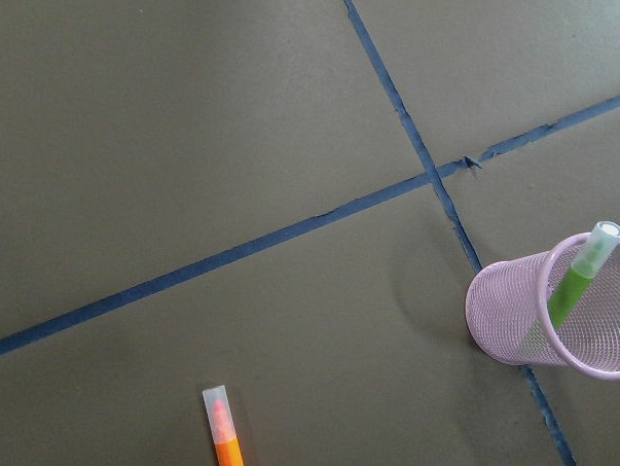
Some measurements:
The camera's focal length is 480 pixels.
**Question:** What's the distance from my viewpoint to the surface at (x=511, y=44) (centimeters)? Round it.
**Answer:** From the viewpoint of this photo, the surface at (x=511, y=44) is 45 centimeters away.

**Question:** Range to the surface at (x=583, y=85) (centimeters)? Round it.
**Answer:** Along the camera's viewing axis, the surface at (x=583, y=85) is 45 centimeters out.

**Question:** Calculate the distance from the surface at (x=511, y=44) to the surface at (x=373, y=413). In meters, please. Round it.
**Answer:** Measured in 3D, the distance from the surface at (x=511, y=44) to the surface at (x=373, y=413) is 0.35 meters.

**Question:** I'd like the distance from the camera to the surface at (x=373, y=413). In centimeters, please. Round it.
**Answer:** Relative to the camera, the surface at (x=373, y=413) sits at a depth of 35 centimeters.

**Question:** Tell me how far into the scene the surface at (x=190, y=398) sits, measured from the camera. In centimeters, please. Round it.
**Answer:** The surface at (x=190, y=398) lies at roughly 33 centimeters from the camera.

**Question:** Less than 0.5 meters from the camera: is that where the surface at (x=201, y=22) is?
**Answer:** Yes

